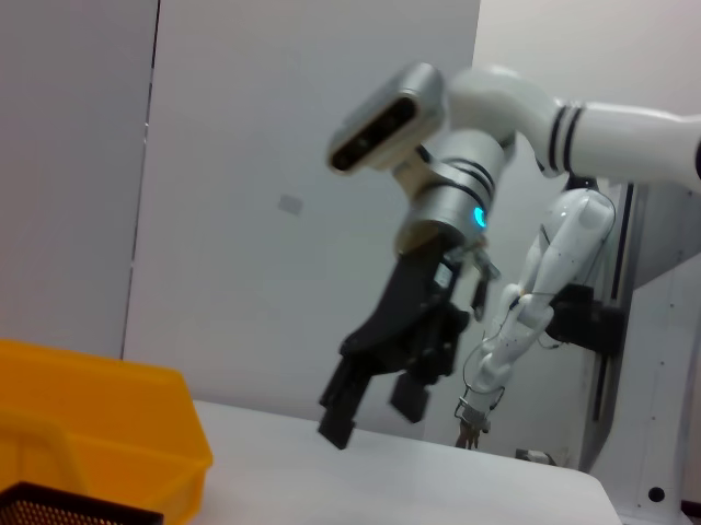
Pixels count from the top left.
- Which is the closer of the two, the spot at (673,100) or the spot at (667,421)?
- The spot at (667,421)
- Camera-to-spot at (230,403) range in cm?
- 85.5 cm
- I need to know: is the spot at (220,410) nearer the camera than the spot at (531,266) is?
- Yes
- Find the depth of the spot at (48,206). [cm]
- 68.8 cm
